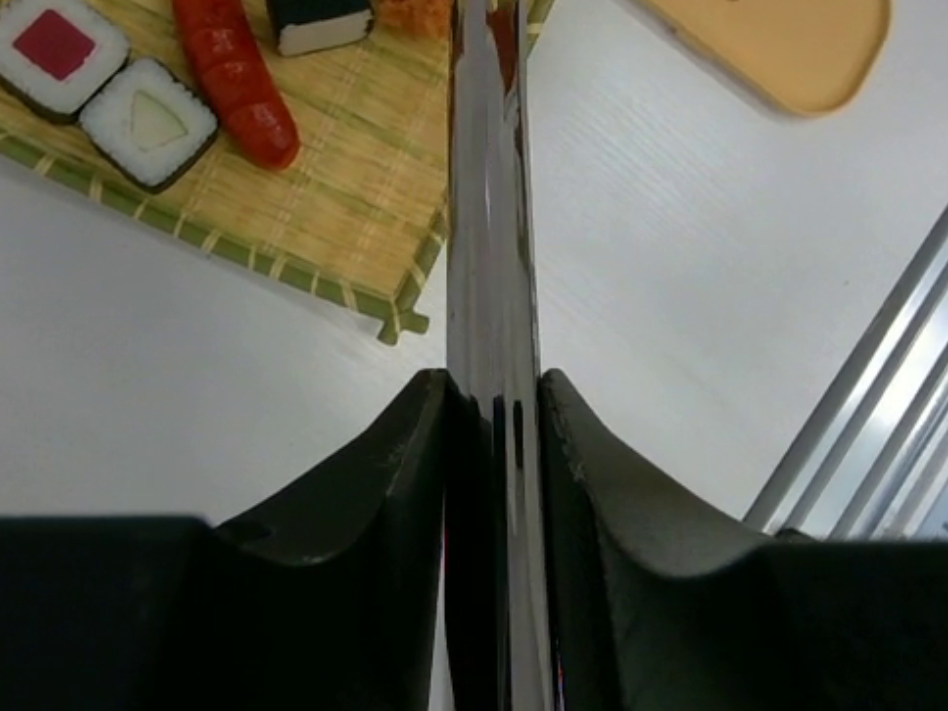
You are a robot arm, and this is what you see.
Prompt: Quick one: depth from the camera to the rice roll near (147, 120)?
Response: 29.8 cm

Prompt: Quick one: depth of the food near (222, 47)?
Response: 30.3 cm

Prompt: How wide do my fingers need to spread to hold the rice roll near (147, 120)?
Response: 4.2 cm

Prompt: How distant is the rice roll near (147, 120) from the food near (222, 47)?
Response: 4.1 cm

